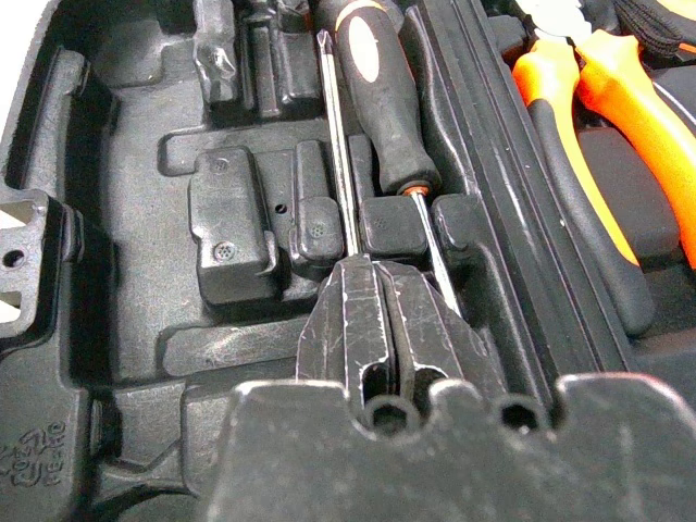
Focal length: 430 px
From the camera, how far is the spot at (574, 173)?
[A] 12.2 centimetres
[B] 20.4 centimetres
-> A
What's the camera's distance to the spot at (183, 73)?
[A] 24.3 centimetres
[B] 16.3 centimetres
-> B
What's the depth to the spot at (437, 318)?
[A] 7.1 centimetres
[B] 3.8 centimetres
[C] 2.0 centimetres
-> A
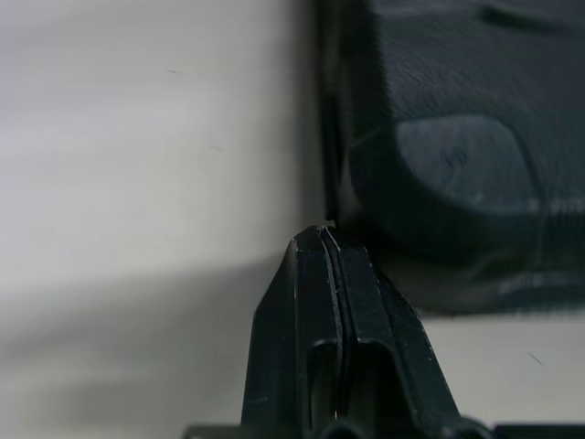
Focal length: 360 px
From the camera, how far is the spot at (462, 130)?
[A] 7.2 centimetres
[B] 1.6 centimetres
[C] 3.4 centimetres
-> A
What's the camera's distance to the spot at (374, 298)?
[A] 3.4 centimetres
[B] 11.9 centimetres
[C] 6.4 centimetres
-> C
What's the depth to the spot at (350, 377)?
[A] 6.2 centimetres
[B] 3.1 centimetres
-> A
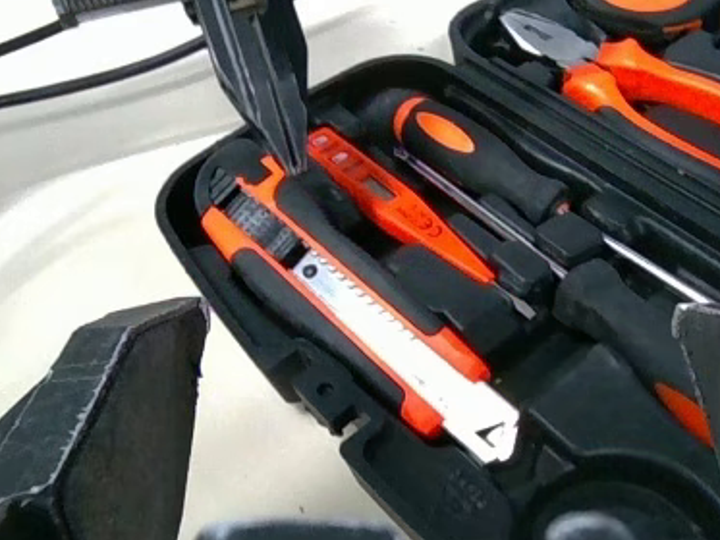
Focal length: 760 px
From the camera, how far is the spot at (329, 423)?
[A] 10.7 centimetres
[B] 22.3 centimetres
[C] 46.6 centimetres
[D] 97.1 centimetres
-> B
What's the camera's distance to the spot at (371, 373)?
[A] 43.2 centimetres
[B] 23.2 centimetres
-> B
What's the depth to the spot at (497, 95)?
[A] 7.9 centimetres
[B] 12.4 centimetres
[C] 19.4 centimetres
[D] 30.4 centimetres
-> D
